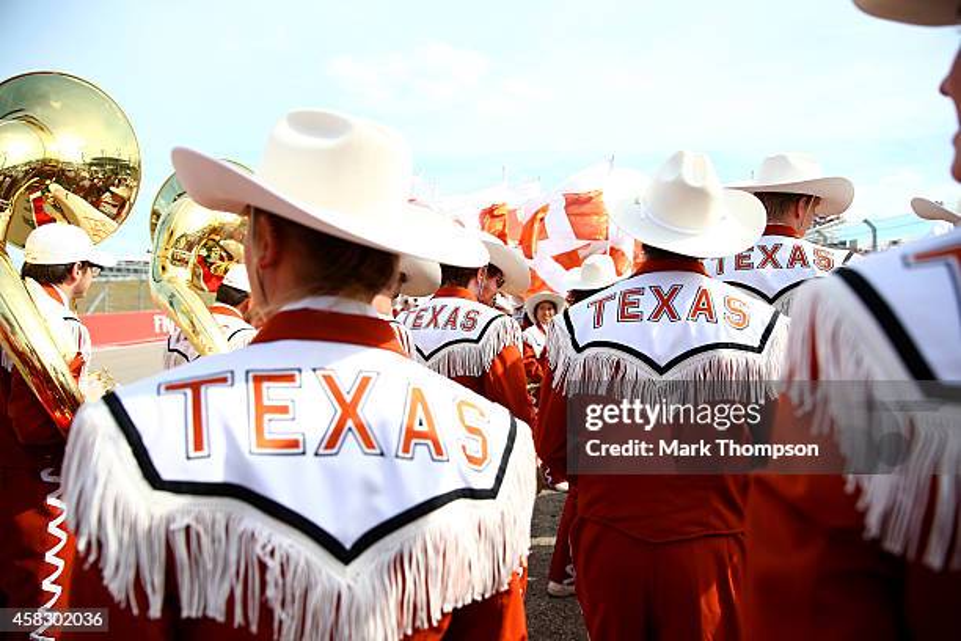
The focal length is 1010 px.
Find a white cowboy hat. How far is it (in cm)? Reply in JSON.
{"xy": [332, 186], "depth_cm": 111.9}
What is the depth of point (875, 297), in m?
0.848
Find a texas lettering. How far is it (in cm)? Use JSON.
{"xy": [343, 420], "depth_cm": 104.8}
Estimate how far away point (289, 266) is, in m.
1.109
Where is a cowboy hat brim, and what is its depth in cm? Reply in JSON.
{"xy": [335, 223], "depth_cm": 106.0}
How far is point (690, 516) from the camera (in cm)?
166.8
